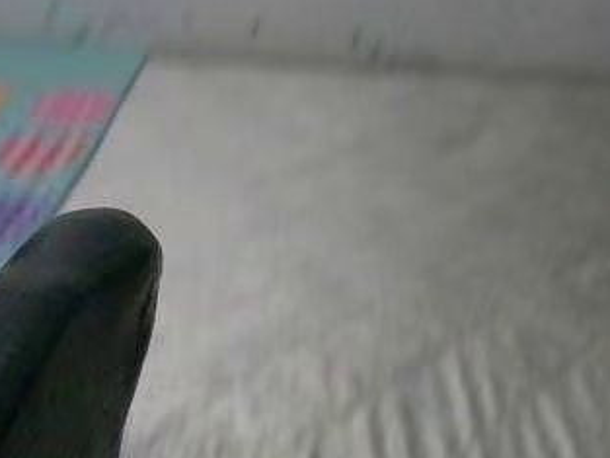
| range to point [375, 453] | 67.7 centimeters |
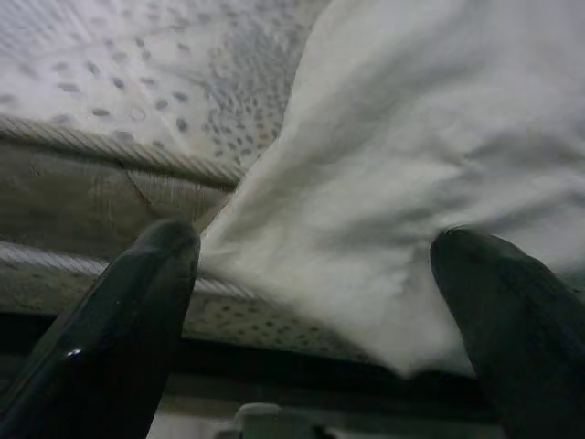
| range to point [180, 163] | 19.8 centimeters |
